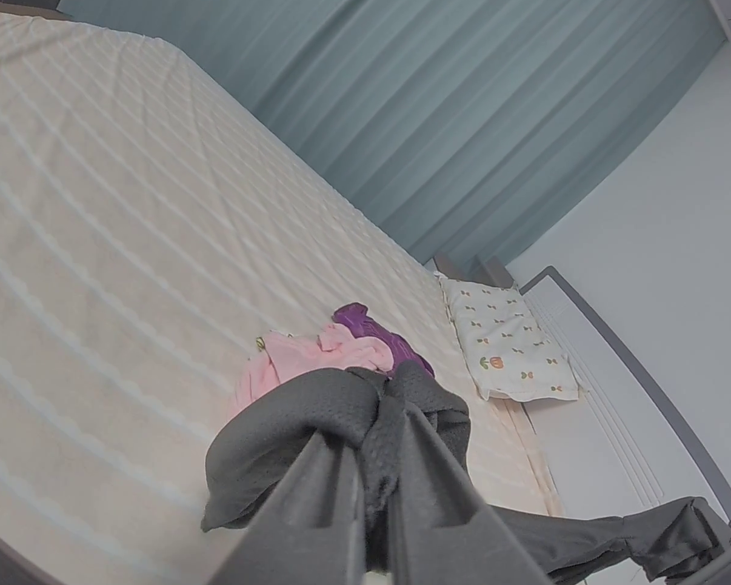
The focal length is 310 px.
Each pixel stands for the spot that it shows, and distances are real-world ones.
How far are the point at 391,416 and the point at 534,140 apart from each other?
1774mm

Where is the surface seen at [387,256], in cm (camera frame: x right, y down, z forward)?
(8.4, -13.5, 119.1)

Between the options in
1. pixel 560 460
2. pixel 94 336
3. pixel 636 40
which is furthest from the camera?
pixel 636 40

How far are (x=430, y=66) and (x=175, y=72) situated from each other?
1117 mm

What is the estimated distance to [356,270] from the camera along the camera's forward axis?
0.91 meters

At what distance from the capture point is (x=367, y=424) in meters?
0.08

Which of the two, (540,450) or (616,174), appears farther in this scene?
(616,174)

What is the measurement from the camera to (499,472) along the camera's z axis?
72.8 centimetres

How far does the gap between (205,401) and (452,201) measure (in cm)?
153.9

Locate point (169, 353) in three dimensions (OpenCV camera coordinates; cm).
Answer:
(-24.6, 8.3, 36.2)

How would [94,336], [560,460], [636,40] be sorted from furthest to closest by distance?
[636,40] → [560,460] → [94,336]

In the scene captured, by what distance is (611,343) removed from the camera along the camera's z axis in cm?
95.2

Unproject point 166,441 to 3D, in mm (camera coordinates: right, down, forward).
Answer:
(-213, 167, 298)

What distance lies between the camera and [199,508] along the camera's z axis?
27.8cm

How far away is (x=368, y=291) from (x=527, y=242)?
1300 millimetres

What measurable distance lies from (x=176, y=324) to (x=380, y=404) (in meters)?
0.40

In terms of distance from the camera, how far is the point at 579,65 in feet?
3.75

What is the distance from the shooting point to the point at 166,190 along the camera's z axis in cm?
52.0

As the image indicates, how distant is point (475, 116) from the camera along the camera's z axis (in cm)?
134.9

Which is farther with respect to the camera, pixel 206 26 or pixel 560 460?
pixel 206 26

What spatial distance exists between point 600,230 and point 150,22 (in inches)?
104.52

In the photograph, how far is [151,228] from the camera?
17.57 inches

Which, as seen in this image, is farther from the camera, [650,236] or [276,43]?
[276,43]
